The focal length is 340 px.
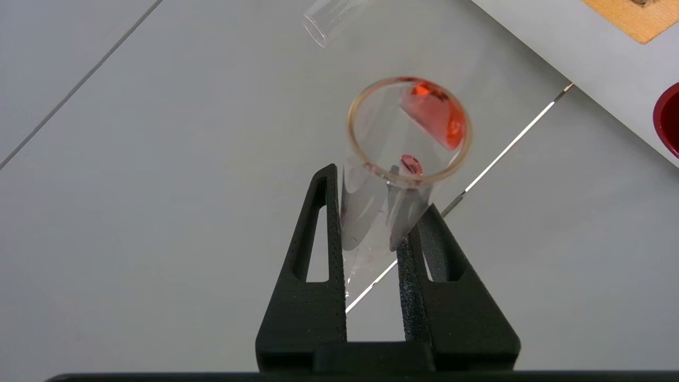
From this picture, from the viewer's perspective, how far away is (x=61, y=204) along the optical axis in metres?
0.402

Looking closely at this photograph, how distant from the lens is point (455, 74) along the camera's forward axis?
355 millimetres

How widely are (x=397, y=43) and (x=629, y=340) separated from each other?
1.205 feet

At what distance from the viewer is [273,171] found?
0.374 m

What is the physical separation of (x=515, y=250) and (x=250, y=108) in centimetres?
31.5

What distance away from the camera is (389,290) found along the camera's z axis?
351 millimetres

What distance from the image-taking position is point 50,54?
41.3 cm

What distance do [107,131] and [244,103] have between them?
0.171 m

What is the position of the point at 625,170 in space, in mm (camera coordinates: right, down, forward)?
(281, -18, 329)

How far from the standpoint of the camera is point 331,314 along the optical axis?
7.5cm

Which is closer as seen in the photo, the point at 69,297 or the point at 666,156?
the point at 666,156

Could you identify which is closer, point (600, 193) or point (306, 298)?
point (306, 298)

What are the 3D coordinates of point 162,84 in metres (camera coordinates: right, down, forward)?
(-0.203, -0.121, 0.397)

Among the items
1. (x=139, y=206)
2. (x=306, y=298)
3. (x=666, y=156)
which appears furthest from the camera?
(x=139, y=206)

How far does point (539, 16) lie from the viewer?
30.0 centimetres

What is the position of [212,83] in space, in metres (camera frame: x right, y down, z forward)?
(-0.140, -0.120, 0.389)

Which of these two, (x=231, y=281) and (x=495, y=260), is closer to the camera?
(x=495, y=260)

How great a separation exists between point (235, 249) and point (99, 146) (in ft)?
0.680

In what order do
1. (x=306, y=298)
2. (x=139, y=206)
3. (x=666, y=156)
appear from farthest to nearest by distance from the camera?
(x=139, y=206) → (x=666, y=156) → (x=306, y=298)

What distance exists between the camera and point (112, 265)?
39.2cm

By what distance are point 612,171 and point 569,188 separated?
1.68 inches

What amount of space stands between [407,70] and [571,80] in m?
0.158

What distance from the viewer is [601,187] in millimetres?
330
